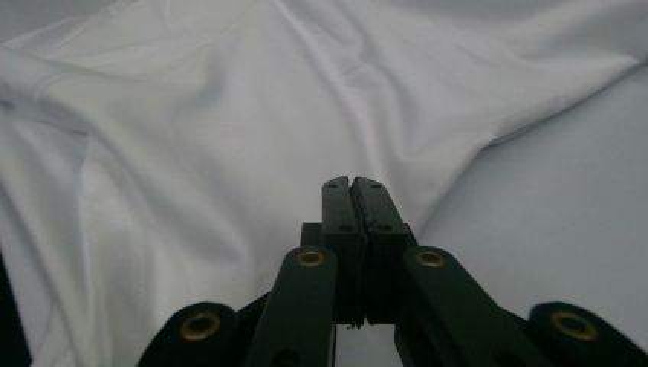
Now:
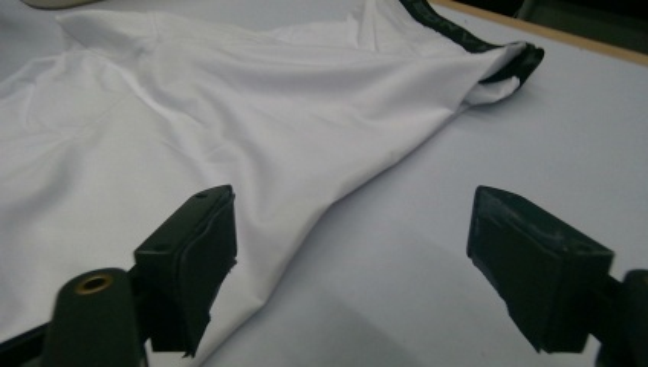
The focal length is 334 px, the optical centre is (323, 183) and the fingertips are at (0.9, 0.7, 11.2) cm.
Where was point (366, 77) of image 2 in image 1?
[524, 8]
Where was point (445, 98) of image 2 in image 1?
[629, 45]
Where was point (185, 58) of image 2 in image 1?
out of view
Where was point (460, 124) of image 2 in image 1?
[640, 79]
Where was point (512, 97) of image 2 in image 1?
out of view
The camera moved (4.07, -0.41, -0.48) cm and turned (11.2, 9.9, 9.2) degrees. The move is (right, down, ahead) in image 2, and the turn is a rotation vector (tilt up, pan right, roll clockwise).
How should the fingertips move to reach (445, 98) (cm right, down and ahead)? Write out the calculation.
Same point in image 1: (629, 45)
Lens distortion: small
With the camera's turn undone = (629, 45) rotated by (-11.2, -9.9, -9.2) degrees = (506, 94)
Disparity in x = 506 - 445 = 61 px
Pixels from centre = 506 - 323 = 183 px
Depth = (focal length * move right - pixels from centre * move ahead) / disparity = (334 * 4.07 - 183 * (-0.48)) / 61 = (1359.38 - (-87.84)) / 61 = 1447.22 / 61 = 23.7 cm
Right of the camera = (x - centre x) * depth / focal length = (445 - 323) * 23.7 / 334 = 8.7 cm
Down from the camera = (y - centre y) * depth / focal length = (98 - 183) * 23.7 / 334 = -6.0 cm
Offset = (right, down, depth) - fingertips = (8.7, -6.0, 23.7) - (0.9, 0.7, 11.2) = (7.8, -6.7, 12.5) cm
Between the fingers? no
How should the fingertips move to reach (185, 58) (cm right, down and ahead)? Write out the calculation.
Same point in image 1: out of view, so can't triangulate
Depth ~ 23.1 cm
Right of the camera = (x - centre x) * depth / focal length = (185 - 323) * 23.1 / 334 = -9.5 cm
Down from the camera = (y - centre y) * depth / focal length = (58 - 183) * 23.1 / 334 = -8.6 cm
Offset = (right, down, depth) - fingertips = (-9.5, -8.6, 23.1) - (0.9, 0.7, 11.2) = (-10.4, -9.3, 11.9) cm
Between the fingers? no
